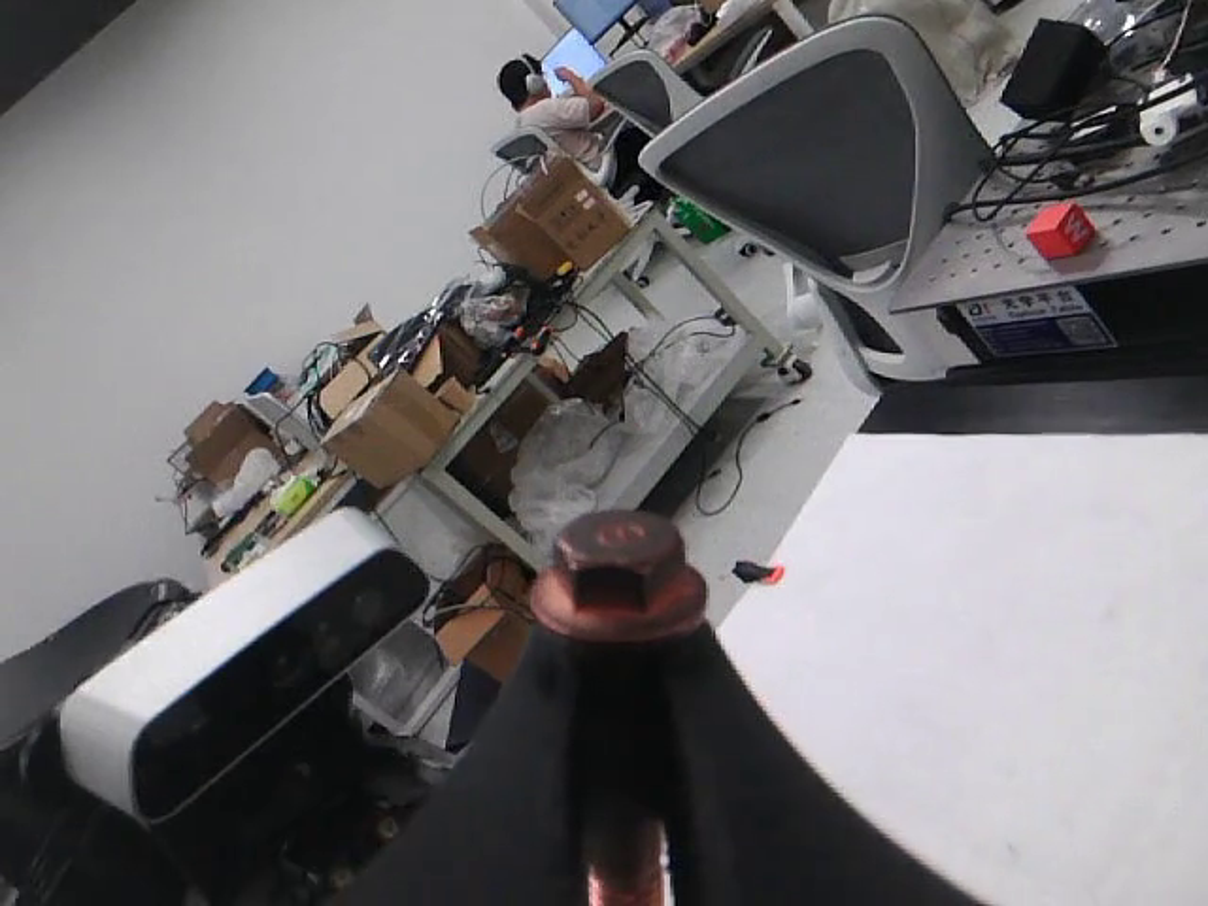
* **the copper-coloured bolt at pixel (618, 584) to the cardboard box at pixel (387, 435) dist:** 220.8 centimeters
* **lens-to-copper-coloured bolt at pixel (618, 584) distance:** 10.0 centimeters
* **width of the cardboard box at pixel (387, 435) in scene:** 23.3 centimeters
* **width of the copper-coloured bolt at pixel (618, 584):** 1.8 centimeters
